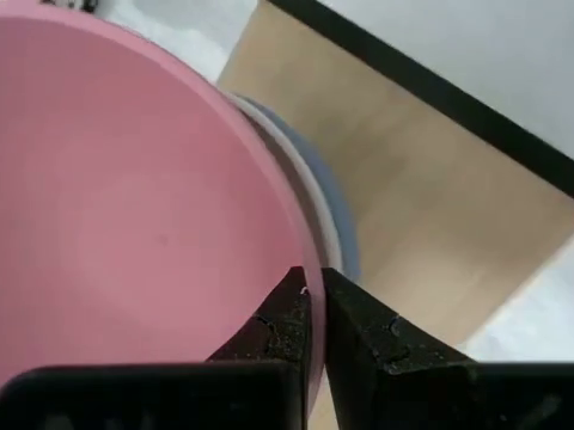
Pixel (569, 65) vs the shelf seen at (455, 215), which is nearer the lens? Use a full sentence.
In the comparison between pixel (569, 65) and the shelf seen at (455, 215), the closer to the camera is the shelf seen at (455, 215).
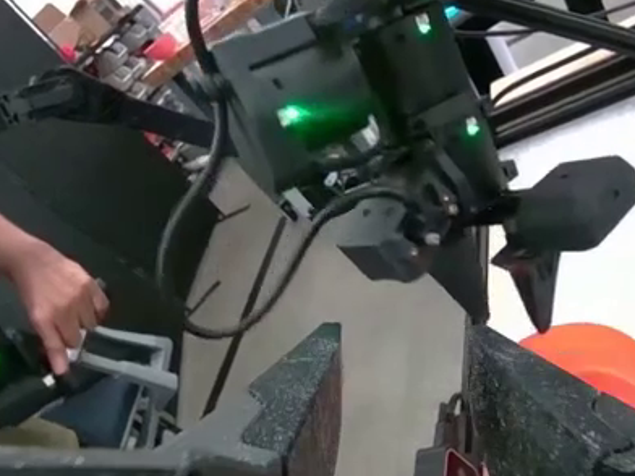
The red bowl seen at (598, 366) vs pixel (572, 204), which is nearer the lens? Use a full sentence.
In the comparison between the red bowl seen at (598, 366) and pixel (572, 204), the closer to the camera is pixel (572, 204).
